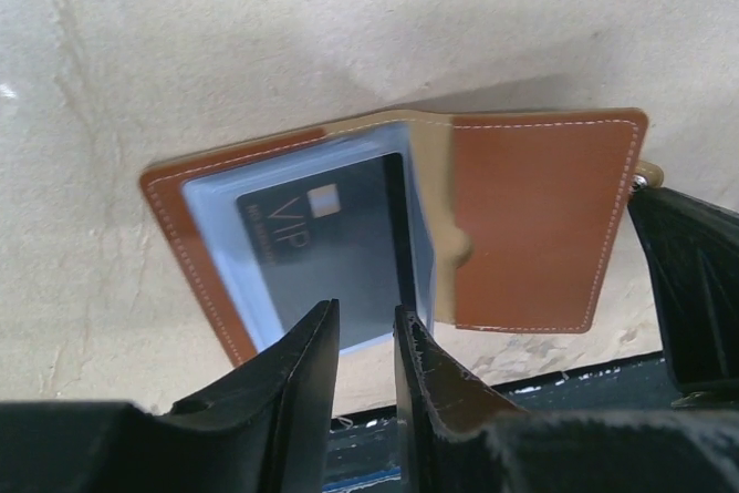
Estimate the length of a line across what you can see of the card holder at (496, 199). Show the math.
True size ≈ 14.9 cm
Edges: (174, 250), (622, 208)
Size in pixels = √((622 − 174)² + (250 − 208)²) = 450 px
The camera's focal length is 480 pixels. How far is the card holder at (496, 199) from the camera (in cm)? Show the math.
Depth = focal length × true size / size in pixels = 480 × 14.9 / 450 = 15.9 cm
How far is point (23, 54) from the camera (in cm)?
11.6
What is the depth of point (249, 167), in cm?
14.7
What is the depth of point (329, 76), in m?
0.14
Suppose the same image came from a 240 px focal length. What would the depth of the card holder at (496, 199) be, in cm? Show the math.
Depth = focal length × true size / size in pixels = 240 × 14.9 / 450 = 7.9 cm
